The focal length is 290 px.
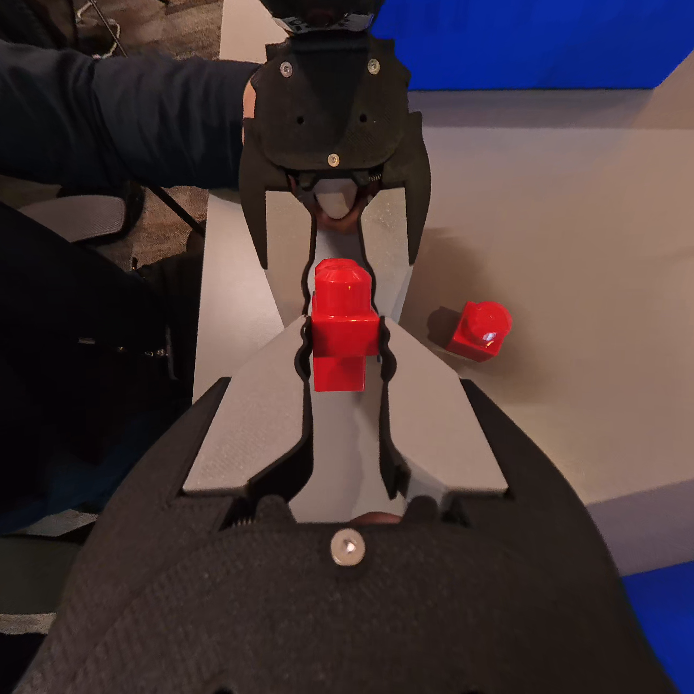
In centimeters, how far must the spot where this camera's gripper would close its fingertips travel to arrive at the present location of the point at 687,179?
31.7

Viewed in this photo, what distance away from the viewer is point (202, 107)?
0.830 ft

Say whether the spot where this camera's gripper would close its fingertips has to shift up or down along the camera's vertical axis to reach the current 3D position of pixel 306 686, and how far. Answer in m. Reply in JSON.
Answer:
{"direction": "down", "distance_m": 0.057}

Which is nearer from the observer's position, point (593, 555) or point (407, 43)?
point (593, 555)

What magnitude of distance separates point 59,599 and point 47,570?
4.2 cm

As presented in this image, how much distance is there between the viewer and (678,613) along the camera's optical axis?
154 mm

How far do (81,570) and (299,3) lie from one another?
150 millimetres

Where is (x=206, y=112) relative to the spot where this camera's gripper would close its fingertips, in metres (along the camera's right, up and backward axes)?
(-0.123, 0.190, -0.102)

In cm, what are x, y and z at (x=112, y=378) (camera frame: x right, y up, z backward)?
(-28.7, -3.8, -35.7)

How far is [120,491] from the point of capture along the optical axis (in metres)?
0.061

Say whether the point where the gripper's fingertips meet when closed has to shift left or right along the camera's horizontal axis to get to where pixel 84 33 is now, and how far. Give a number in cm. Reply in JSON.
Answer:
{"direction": "left", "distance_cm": 139.7}

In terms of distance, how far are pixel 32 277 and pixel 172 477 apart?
0.376m

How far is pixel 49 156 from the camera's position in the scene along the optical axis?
290 mm

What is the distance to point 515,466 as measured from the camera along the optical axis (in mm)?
67

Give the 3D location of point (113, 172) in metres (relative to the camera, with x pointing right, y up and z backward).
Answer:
(-0.253, 0.190, -0.316)

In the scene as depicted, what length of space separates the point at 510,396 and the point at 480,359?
39 millimetres

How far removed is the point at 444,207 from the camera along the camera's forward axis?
0.876ft

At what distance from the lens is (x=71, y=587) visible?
4.9cm

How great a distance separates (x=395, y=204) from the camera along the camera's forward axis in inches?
6.10

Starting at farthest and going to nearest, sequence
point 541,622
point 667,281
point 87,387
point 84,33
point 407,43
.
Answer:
point 84,33, point 87,387, point 407,43, point 667,281, point 541,622

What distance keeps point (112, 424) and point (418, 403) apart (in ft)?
1.385

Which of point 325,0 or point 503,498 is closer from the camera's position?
point 503,498

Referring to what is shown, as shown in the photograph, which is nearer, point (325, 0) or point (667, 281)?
point (325, 0)

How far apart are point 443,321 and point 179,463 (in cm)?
22.1

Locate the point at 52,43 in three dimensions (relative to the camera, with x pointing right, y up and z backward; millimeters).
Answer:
(-1120, 1151, -1106)

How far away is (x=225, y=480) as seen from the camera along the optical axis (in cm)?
6.4

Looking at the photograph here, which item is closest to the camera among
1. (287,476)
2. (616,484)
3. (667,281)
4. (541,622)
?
(541,622)
